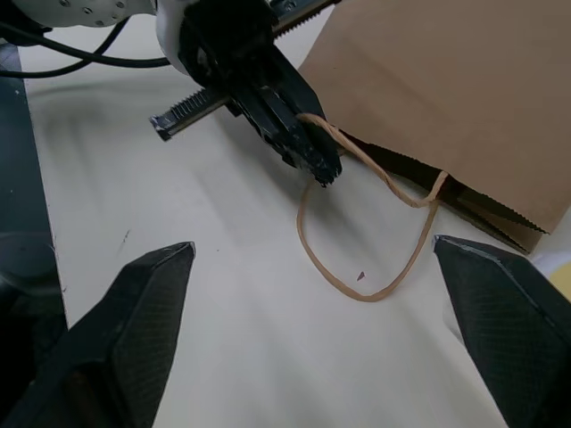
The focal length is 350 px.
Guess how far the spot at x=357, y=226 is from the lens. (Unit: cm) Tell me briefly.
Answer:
Roughly 22.4 centimeters from the viewpoint.
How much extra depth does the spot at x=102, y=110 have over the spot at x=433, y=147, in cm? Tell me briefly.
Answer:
Close to 5.9 centimeters.
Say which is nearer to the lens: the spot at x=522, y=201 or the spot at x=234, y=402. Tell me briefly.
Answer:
the spot at x=234, y=402
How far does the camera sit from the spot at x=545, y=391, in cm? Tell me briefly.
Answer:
Estimated at 6.0 centimeters.
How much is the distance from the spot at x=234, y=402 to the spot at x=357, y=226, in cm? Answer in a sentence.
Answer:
I'd say 12.2 centimeters.
